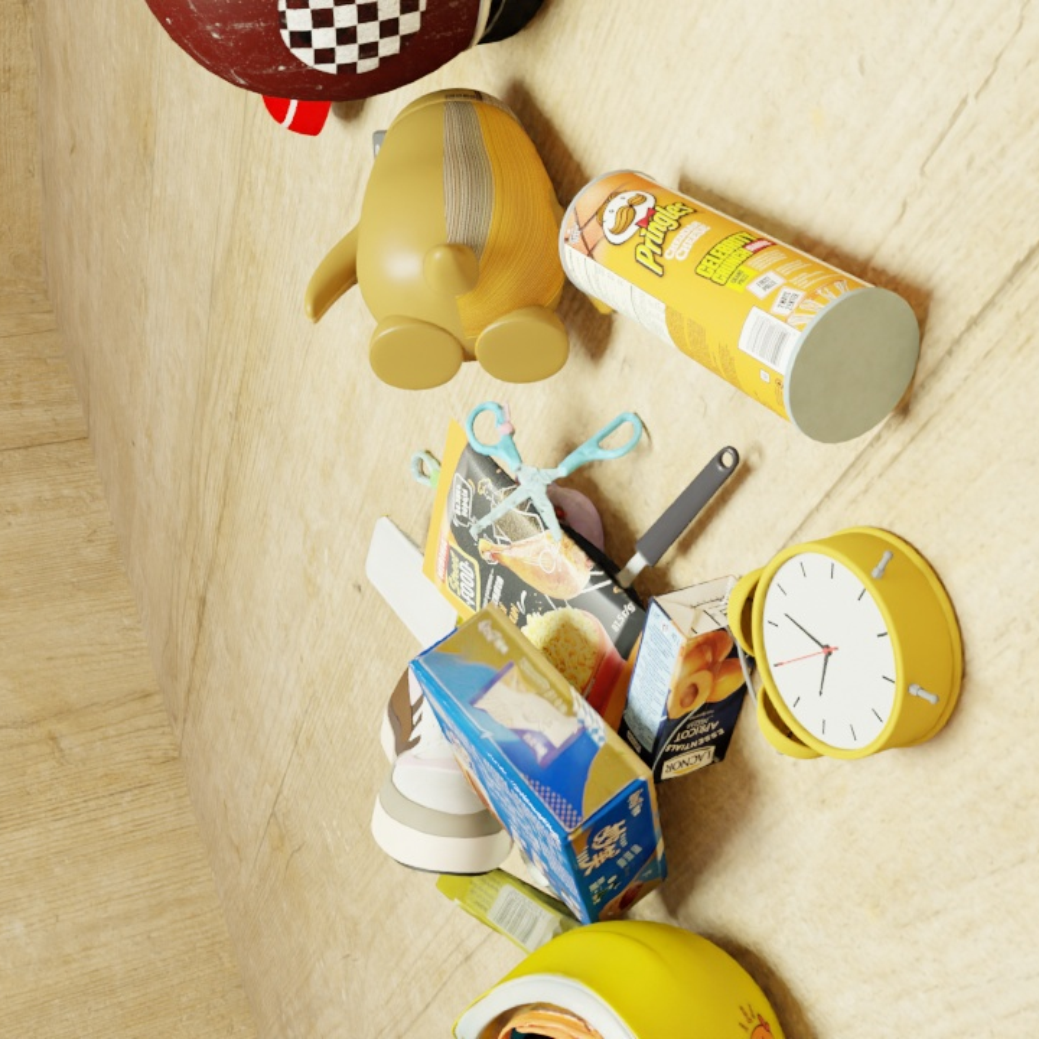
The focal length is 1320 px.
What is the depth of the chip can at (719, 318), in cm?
67.9
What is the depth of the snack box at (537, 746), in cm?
85.6
